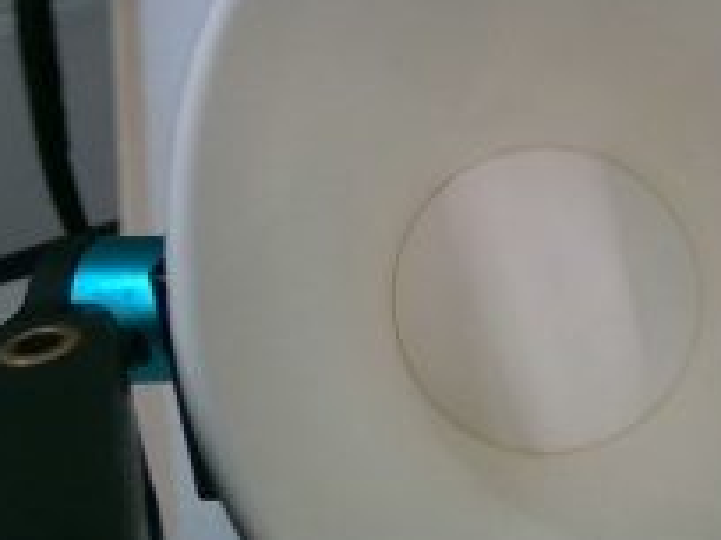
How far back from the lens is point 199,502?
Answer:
I'd say 21.5 centimetres.
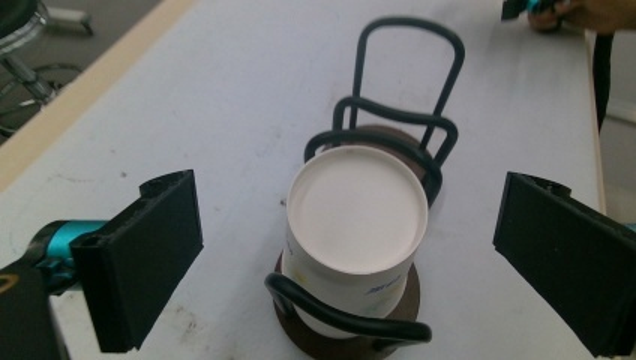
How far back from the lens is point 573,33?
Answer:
I'd say 41.1 centimetres.
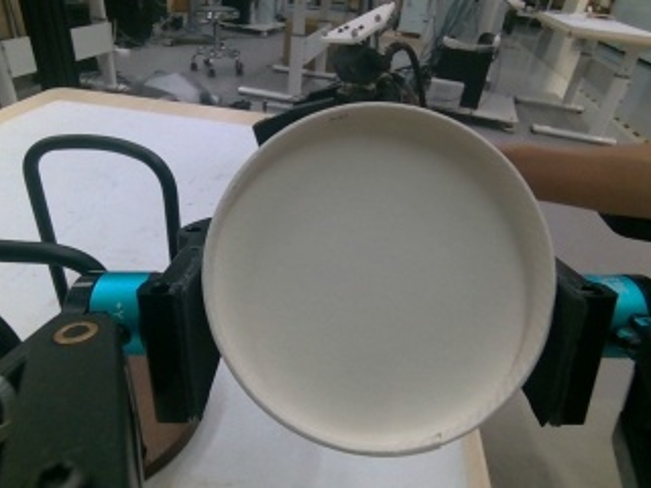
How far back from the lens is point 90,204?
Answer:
I'd say 38.9 centimetres.
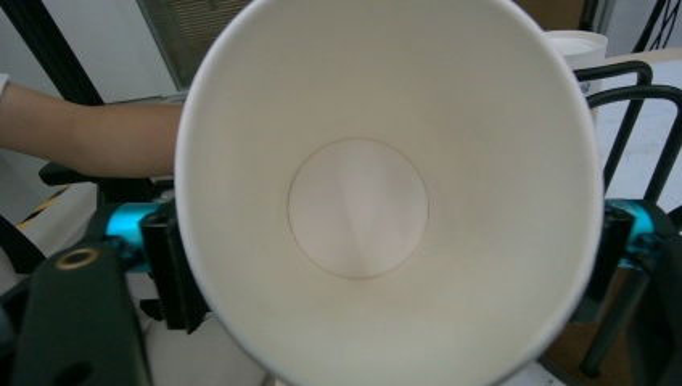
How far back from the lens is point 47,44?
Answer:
I'd say 118.0 centimetres.
